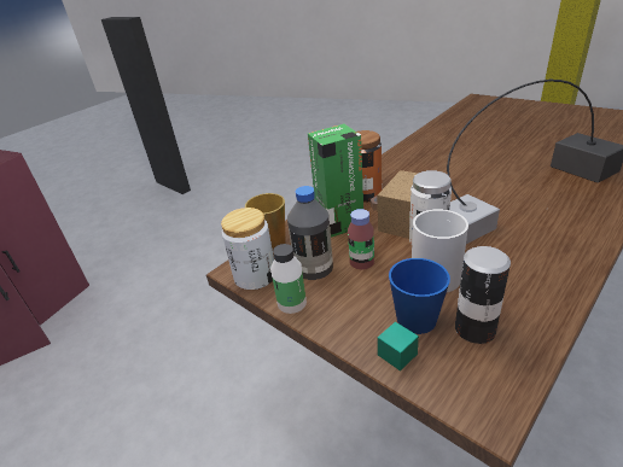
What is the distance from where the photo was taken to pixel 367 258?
742mm

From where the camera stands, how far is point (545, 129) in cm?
114.2

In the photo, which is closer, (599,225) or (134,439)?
(599,225)

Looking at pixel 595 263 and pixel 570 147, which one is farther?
pixel 570 147

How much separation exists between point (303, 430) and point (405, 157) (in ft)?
2.782

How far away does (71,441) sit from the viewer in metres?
1.311

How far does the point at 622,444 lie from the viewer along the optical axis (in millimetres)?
1190

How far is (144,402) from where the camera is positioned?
140.7 centimetres

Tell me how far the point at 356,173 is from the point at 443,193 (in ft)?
0.521

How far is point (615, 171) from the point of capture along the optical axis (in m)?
0.921

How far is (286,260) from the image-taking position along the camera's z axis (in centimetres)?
63.2

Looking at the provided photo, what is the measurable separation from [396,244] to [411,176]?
140 mm

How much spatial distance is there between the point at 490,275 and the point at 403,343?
0.138m

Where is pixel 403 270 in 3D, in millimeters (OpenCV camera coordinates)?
(135, 55, 636)

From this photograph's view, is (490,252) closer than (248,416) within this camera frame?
Yes

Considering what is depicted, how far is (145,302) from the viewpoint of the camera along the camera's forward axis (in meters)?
1.820

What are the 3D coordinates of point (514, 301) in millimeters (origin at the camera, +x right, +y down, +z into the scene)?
(304, 101, 663)

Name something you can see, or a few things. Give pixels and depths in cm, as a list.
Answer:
- box (396, 205): 78.7 cm
- bottle (287, 280): 64.2 cm
- cup (418, 281): 64.7 cm
